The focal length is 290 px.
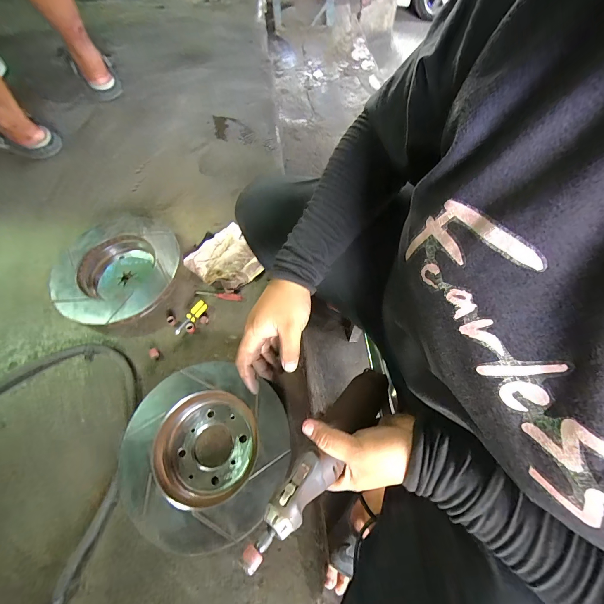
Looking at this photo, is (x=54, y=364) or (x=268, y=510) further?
(x=54, y=364)

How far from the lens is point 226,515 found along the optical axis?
0.405 metres

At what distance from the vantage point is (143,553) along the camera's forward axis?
414 millimetres

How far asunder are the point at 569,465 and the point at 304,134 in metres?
1.321

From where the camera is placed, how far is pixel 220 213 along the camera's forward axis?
2.430 ft

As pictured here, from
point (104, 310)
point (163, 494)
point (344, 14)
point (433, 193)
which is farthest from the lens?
point (344, 14)

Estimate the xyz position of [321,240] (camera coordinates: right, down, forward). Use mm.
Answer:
(22, -68, 320)

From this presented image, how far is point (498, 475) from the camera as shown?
0.776ft

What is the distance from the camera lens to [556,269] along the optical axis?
0.146 meters

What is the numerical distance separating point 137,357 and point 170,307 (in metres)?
0.114

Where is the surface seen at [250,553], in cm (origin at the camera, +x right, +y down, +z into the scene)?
(-4.1, 20.0, 23.2)

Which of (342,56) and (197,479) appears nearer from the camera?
(197,479)

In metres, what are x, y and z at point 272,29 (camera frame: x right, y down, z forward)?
(-0.154, -1.425, 1.519)

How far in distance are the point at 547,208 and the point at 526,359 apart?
8.0 cm

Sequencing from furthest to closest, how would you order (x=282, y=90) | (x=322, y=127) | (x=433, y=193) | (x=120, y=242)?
(x=282, y=90) → (x=322, y=127) → (x=120, y=242) → (x=433, y=193)

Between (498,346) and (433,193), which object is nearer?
(498,346)

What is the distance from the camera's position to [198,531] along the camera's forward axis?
398 millimetres

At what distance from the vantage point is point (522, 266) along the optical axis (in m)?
0.154

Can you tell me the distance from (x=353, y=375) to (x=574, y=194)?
67.4 centimetres

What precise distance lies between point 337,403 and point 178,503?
0.928ft

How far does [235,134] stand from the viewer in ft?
2.807

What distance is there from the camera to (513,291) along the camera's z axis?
160 millimetres
